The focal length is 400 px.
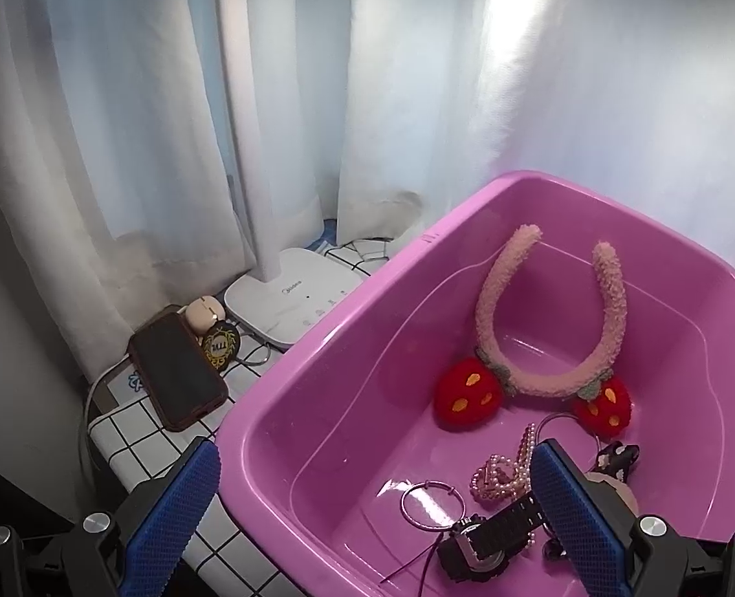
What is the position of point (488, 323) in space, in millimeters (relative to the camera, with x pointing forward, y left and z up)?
(341, -107, -21)

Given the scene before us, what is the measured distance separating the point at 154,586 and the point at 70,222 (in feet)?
1.261

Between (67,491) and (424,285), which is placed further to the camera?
(67,491)

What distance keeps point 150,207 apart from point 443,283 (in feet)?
1.064

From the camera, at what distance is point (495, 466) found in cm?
28.4

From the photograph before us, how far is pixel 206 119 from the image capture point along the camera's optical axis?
33.2cm

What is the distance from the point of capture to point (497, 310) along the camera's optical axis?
0.411 meters

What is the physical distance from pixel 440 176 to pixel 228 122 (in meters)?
0.240

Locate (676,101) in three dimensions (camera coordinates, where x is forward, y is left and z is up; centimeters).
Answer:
(24.0, -27.0, 18.3)

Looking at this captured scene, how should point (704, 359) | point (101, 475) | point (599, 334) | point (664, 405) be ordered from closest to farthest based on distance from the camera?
point (704, 359)
point (664, 405)
point (599, 334)
point (101, 475)

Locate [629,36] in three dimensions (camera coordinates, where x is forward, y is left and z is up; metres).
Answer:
(0.236, -0.226, 0.238)

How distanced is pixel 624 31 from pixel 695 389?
1.035ft

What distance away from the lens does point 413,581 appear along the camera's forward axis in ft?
0.808

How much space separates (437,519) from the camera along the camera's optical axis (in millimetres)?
283

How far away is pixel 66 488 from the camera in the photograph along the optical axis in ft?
1.348

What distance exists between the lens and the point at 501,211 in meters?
0.312

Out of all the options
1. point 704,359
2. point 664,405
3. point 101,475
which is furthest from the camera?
point 101,475

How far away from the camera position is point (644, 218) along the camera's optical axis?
282 mm

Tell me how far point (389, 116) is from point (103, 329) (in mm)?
397

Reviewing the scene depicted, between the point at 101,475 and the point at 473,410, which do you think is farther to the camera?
the point at 101,475

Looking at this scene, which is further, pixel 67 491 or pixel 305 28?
pixel 67 491

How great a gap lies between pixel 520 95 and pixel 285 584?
412 mm

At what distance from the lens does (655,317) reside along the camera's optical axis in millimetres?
303
